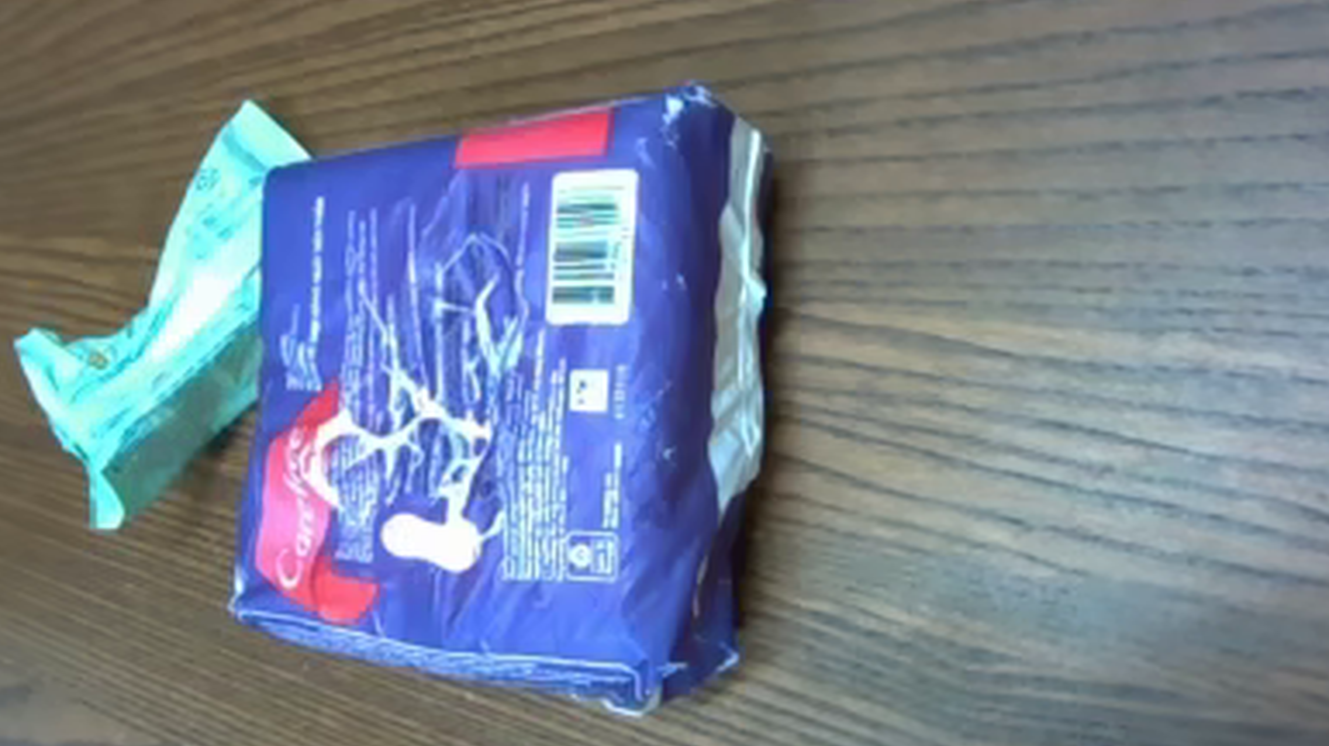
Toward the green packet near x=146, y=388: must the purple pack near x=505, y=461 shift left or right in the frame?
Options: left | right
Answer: left
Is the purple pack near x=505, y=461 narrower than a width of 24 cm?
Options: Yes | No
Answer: Yes
